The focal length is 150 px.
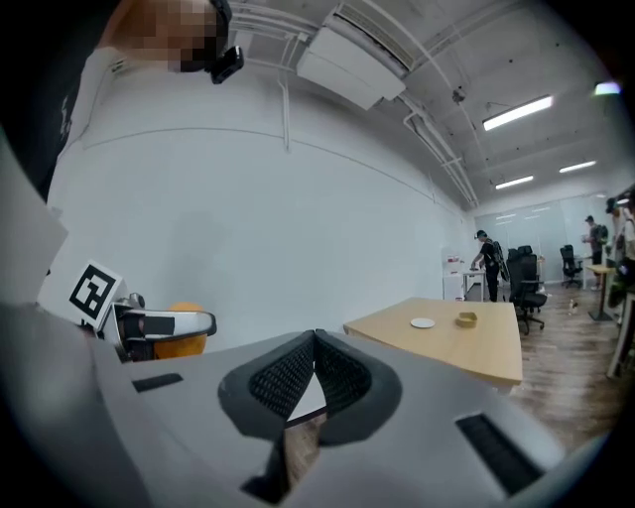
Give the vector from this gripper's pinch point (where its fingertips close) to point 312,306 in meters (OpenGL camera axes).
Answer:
(-0.028, -0.250, -0.758)

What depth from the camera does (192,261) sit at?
22.95 inches

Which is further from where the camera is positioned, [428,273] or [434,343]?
[428,273]

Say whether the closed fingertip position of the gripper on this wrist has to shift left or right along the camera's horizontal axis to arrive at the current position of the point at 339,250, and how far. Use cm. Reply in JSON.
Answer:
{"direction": "right", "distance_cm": 15.4}

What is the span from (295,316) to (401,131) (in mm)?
2941

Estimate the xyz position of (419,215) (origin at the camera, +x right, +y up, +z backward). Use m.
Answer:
(1.298, 0.507, -1.674)

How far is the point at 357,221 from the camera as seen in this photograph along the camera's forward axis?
3.626 feet

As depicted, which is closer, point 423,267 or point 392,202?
point 392,202

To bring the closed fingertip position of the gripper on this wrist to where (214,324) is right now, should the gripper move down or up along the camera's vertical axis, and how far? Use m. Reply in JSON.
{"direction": "down", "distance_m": 0.031}

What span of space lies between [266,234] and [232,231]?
17.4cm

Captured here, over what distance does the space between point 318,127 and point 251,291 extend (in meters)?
1.339

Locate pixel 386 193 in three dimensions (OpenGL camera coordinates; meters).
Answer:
(0.679, 0.608, -1.348)

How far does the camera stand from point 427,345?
1.758 feet

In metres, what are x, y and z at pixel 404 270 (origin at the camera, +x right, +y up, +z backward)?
(0.862, -0.151, -1.370)

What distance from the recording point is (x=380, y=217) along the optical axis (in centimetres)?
125.2

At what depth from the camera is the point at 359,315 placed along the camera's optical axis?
103.8 cm

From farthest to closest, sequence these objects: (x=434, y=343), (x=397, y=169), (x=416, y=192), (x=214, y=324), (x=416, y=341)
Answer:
(x=416, y=192) > (x=397, y=169) > (x=416, y=341) > (x=434, y=343) > (x=214, y=324)

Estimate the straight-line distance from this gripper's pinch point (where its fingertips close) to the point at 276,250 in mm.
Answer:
722

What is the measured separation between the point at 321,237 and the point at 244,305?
59.0cm

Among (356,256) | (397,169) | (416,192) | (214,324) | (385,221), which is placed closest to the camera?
(214,324)

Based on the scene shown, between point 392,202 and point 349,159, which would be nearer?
point 349,159

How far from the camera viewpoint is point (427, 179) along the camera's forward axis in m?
2.049

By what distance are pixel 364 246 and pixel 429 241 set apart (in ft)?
4.306

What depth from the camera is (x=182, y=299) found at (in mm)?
539

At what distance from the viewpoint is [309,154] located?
0.954 m

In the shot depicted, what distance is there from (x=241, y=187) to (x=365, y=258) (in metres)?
0.954

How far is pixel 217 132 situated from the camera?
0.655 meters
